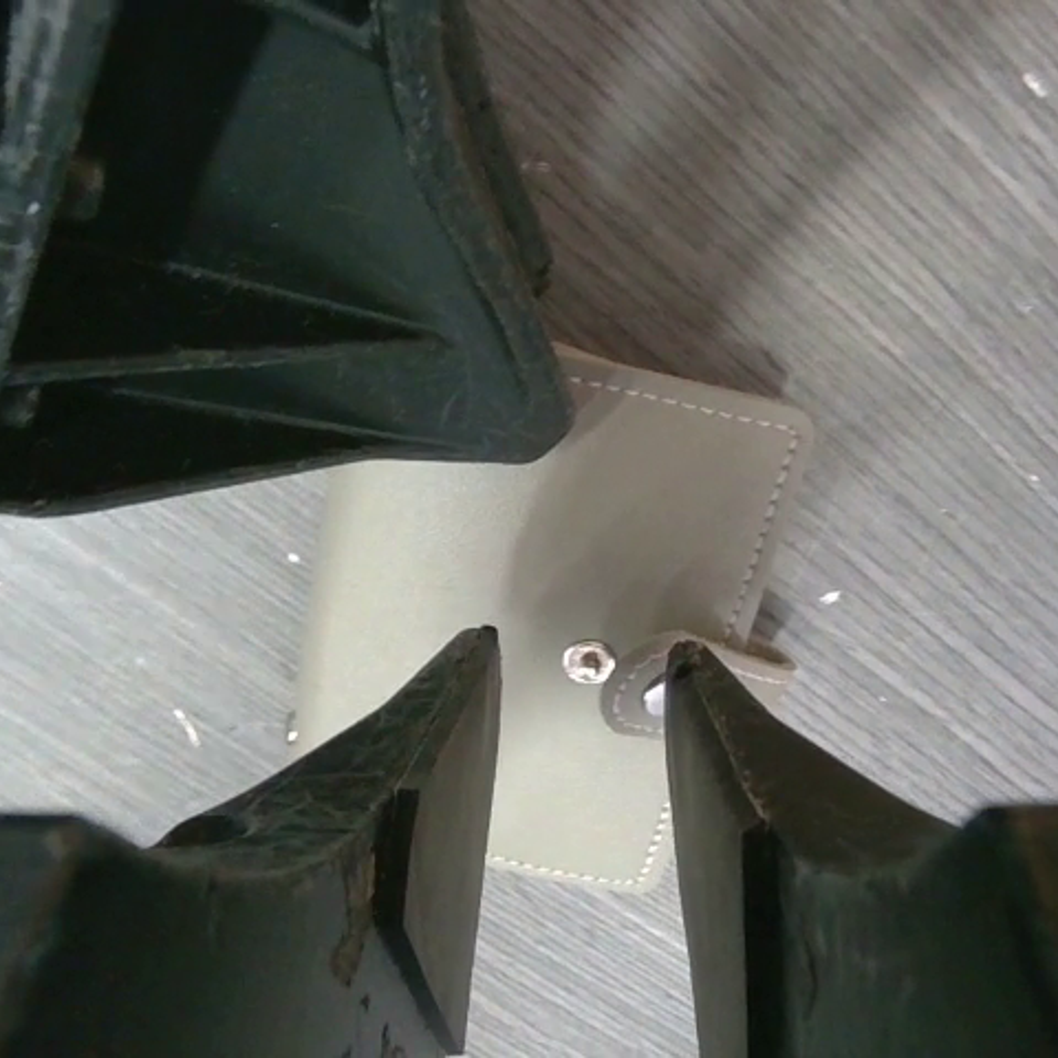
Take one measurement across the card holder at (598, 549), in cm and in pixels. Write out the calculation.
Physical size ≈ 7.7 cm
Opposite edges: (316, 578), (748, 640)
Size in pixels = √((748 − 316)² + (640 − 578)²) = 436 px
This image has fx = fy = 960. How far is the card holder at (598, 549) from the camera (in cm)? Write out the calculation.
Distance from the camera = focal length × physical size / size in pixels = 960 × 7.7 / 436 = 17.0 cm
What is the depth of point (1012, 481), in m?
0.169
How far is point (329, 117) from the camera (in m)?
0.082
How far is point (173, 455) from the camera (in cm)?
10.8
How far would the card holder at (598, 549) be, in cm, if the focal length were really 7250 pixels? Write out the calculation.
Distance from the camera = focal length × physical size / size in pixels = 7250 × 7.7 / 436 = 128.0 cm
